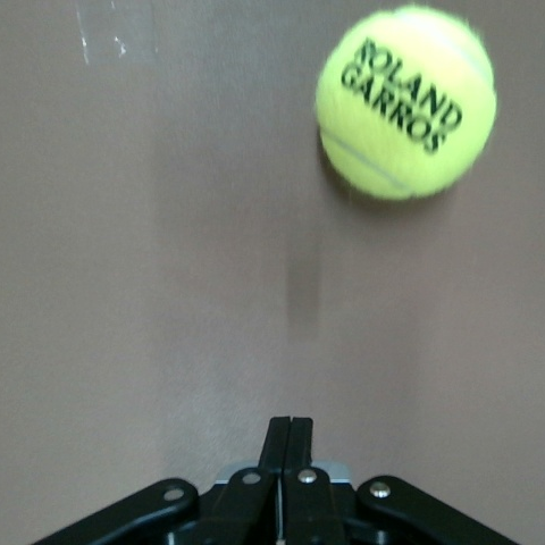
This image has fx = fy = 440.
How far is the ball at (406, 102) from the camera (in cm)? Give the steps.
Physical size ≈ 6.4 cm
Endpoints: (316, 115), (495, 90)
Apparent size = √((495 − 316)² + (115 − 90)²) = 181 px
Distance = focal length × physical size / apparent size = 440 × 6.4 / 181 = 15.6 cm
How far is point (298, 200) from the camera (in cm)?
20.3
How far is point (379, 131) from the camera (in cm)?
15.1
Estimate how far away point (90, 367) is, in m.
0.205
